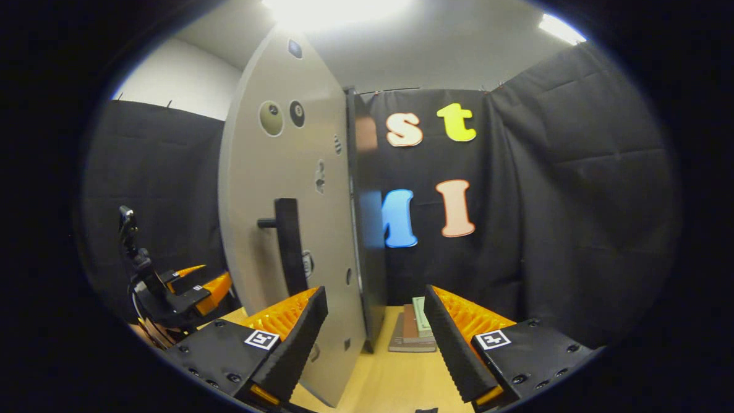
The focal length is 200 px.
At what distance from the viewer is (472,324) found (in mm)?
79

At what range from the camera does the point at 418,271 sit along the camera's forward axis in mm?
824

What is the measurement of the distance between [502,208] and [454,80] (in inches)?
36.47

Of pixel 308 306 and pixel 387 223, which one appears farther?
pixel 387 223

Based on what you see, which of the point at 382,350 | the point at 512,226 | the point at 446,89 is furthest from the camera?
the point at 446,89

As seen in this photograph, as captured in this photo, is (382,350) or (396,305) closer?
(382,350)

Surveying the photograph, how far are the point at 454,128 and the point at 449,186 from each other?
0.357 metres

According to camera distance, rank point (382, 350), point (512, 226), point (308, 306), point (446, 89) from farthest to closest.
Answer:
point (446, 89) > point (512, 226) > point (382, 350) > point (308, 306)

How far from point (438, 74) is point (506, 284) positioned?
4.565 feet

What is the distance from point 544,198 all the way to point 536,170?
0.136 m

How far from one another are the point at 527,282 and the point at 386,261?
0.643 meters

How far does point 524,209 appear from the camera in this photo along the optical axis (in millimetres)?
636

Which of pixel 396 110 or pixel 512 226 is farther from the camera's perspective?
pixel 396 110

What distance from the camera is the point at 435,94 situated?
903 millimetres

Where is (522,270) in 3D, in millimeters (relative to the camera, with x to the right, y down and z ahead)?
(649, 306, 598)

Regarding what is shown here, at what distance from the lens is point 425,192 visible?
2.806 feet

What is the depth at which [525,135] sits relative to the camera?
1.960 feet

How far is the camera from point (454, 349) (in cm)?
6.5

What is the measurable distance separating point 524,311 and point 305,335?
0.913 metres

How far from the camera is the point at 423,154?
2.873 ft

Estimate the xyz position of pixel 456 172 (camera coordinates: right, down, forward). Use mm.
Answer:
(413, -182, 838)

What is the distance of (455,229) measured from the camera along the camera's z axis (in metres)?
0.814

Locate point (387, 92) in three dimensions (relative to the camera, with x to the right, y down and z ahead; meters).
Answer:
(0.109, -0.744, 0.953)
